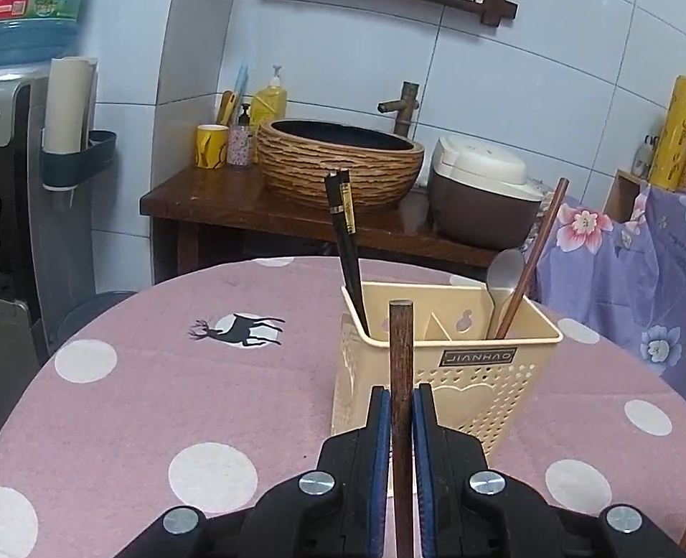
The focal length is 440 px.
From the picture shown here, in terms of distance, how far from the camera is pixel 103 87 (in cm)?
78.6

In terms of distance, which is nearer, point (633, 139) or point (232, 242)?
point (232, 242)

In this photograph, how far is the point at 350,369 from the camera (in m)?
0.268

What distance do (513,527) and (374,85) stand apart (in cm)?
124.1

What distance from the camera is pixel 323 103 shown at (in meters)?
1.178

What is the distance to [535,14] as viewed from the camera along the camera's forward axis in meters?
1.024

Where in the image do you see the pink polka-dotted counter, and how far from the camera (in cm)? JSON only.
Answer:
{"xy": [150, 421], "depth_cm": 34.3}

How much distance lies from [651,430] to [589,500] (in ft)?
0.552

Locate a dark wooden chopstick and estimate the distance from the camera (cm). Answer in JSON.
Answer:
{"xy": [401, 349], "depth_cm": 11.2}

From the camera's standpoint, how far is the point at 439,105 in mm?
1171

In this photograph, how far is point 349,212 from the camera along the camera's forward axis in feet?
0.902

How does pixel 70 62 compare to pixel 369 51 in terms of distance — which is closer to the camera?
pixel 70 62

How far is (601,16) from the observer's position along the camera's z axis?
0.997 metres

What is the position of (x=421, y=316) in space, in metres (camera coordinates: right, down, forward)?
(0.057, 0.027, 0.315)

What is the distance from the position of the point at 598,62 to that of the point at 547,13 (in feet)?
0.744

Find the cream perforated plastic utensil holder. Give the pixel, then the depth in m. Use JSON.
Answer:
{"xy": [471, 378], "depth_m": 0.265}

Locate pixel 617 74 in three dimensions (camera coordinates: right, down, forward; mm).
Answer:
(837, -657, 1075)

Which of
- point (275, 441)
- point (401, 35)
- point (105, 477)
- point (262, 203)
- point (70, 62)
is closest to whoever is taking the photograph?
point (105, 477)

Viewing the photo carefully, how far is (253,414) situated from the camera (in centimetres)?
37.7

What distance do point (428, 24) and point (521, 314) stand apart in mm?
1060
